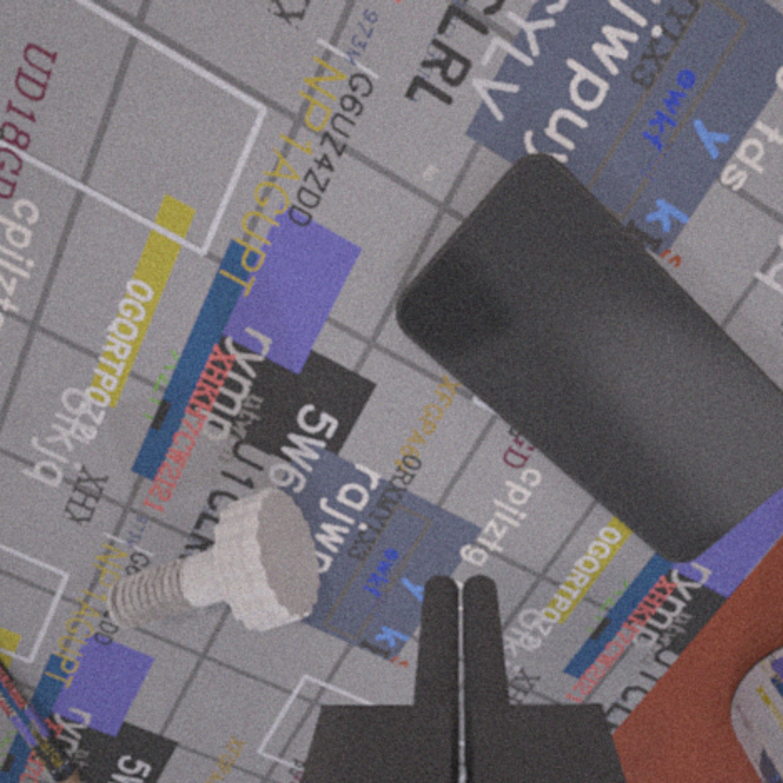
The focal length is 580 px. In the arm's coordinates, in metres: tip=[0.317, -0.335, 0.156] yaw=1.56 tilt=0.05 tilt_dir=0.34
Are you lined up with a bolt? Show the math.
Bolt: pixel (247, 570)
Going straight down, the gripper lands at: (453, 409)
Error right in the image ≈ -0.069 m
Error up in the image ≈ -0.039 m
Image right, in the arm's axes = (cos(yaw), sin(yaw)) = (cos(1.56), sin(1.56)) = (0.011, 1.000)
Image up, in the arm's axes = (-sin(yaw), cos(yaw)) = (-1.000, 0.011)
Move = error right × image right + error up × image up = -0.069 × (0.011, 1.000) + (-0.039) × (-1.000, 0.011) = (0.038, -0.069) m
Goal = tip + move = (0.317, -0.335) + (0.038, -0.069) = (0.355, -0.404) m
Distance to move = √(0.038² + (-0.069)²) = 0.079 m
Lined up (within 0.02 m)? 0.079 ≥ 0.02, so no
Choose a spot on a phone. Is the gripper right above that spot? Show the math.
Phone: pixel (605, 363)
Going straight down, the gripper lands at: (453, 409)
Error right in the image ≈ 0.055 m
Error up in the image ≈ 0.020 m
Image right, in the arm's axes = (cos(yaw), sin(yaw)) = (cos(1.56), sin(1.56)) = (0.011, 1.000)
Image up, in the arm's axes = (-sin(yaw), cos(yaw)) = (-1.000, 0.011)
Move = error right × image right + error up × image up = 0.055 × (0.011, 1.000) + 0.020 × (-1.000, 0.011) = (-0.019, 0.055) m
Goal = tip + move = (0.317, -0.335) + (-0.019, 0.055) = (0.298, -0.280) m
Distance to move = √((-0.019)² + 0.055²) = 0.058 m
Lined up (within 0.02 m)? 0.058 ≥ 0.02, so no
